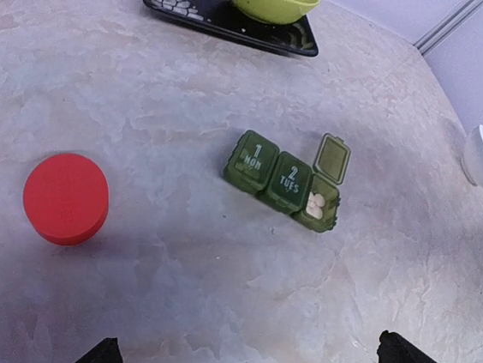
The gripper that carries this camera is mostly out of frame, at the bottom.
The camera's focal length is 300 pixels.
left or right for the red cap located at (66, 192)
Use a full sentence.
From the hand's current position, the red cap located at (66, 192) is to the left.

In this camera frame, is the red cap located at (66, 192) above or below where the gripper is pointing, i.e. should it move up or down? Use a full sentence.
Pointing the TCP at the red cap located at (66, 192) means moving it in the image up.

